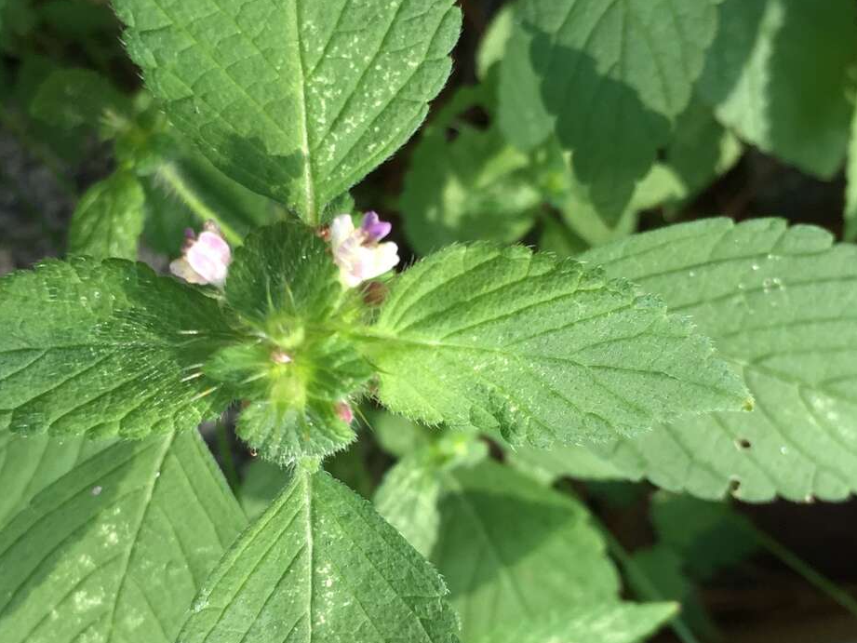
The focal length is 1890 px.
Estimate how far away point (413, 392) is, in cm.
19.1
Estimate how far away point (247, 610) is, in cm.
19.2
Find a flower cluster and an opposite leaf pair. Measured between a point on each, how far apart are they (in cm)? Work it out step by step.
Flower cluster: pixel (342, 244), depth: about 19.7 cm
Opposite leaf pair: pixel (308, 351), depth: about 19.7 cm
Offset across the image: about 1.2 cm
Depth offset = 19.7 - 19.7 = 0.0 cm
Distance = sqrt(offset across the image^2 + depth offset^2) = sqrt(1.2^2 + 0.0^2) = 1.2 cm
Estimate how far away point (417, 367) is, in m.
0.192
